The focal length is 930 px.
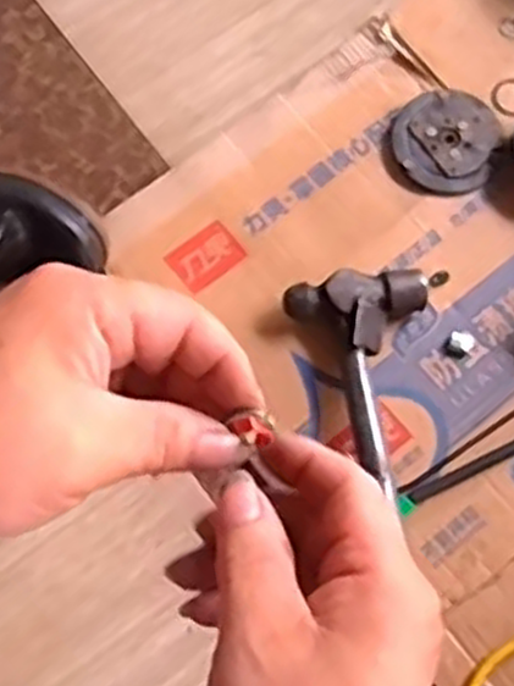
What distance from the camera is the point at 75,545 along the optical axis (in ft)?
2.62

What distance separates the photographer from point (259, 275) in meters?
0.84

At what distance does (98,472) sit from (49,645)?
54.9 cm

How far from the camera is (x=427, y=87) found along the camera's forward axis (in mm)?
878

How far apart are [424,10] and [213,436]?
718 millimetres

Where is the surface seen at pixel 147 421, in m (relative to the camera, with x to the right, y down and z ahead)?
(-0.035, 0.025, 0.299)

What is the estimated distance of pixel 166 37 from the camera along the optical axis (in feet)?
3.11

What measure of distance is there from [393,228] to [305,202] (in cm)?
8.5

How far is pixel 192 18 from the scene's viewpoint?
952 mm

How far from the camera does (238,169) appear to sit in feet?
2.87

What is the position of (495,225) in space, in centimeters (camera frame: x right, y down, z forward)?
(21.6, -10.7, 83.6)

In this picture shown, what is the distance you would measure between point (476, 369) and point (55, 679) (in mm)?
436

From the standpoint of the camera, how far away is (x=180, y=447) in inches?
12.07

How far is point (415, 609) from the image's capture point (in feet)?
0.90

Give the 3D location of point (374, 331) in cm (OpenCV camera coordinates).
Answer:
(9.9, -1.0, 78.1)

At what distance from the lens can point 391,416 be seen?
79.5 centimetres

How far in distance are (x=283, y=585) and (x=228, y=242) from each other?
1.944 ft
